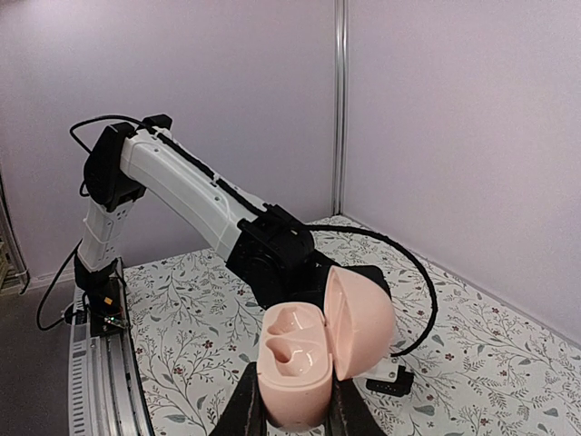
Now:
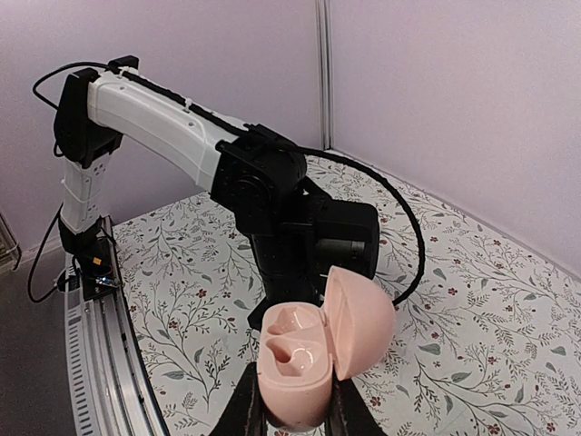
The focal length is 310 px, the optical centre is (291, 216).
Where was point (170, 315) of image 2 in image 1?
[175, 361]
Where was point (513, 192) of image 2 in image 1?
[513, 261]
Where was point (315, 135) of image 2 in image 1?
[326, 200]
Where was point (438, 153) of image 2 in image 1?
[442, 224]
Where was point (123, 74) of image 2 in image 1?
[157, 136]
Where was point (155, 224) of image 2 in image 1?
[166, 273]
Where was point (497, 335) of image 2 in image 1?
[491, 398]
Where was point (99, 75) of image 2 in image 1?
[136, 133]
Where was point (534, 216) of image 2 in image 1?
[532, 284]
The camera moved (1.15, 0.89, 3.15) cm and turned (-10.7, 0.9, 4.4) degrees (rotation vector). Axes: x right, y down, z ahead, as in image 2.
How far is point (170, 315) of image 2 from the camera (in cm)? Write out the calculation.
In image 1: (175, 361)
Lens distortion: too large to triangulate
Depth by eye ~ 46.3 cm
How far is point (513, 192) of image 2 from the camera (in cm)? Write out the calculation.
In image 1: (513, 261)
Lens distortion: too large to triangulate
Depth by eye ~ 53.9 cm
